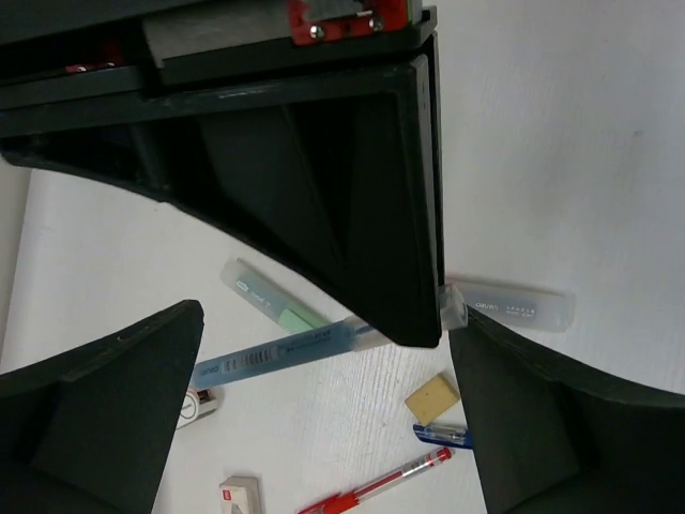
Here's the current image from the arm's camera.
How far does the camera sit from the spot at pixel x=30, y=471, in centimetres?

6.9

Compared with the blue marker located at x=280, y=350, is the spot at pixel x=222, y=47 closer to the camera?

yes

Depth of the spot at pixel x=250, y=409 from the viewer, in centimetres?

36.4

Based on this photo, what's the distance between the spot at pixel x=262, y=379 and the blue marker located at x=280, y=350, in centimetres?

22.7

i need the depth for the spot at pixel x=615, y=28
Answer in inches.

10.2

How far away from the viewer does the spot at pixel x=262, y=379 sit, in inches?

14.1

